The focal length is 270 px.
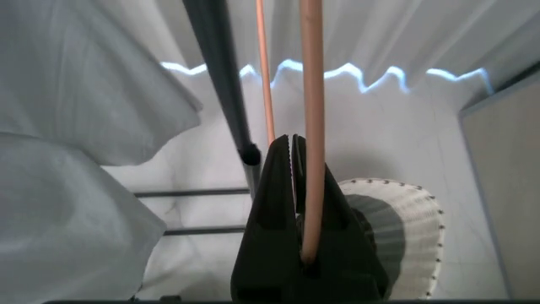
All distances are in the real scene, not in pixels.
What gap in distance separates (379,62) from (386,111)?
0.747 feet

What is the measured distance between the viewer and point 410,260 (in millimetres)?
681

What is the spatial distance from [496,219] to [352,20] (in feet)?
2.997

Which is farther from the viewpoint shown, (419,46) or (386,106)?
(386,106)

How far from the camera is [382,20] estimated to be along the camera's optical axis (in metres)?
0.905

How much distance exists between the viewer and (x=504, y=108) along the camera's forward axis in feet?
3.283

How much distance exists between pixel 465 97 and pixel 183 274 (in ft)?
4.598

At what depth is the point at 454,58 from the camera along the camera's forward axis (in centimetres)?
109.6

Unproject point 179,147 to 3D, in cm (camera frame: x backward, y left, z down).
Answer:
(-112.2, 36.0, -1.3)

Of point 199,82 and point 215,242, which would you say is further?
point 199,82

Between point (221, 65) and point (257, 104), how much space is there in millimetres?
1007

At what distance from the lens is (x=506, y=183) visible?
3.229 feet

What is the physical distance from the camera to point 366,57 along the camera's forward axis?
3.661 ft

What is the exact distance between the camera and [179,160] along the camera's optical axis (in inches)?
43.49

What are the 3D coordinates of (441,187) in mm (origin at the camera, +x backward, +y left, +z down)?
(-1081, -701, 150)

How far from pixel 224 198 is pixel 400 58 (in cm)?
88.9

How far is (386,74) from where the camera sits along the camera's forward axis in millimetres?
1231

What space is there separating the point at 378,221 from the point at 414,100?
2.134 feet

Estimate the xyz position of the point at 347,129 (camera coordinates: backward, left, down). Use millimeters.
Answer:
(-1153, -340, -88)

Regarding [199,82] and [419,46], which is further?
[199,82]

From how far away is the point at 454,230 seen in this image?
1.029m
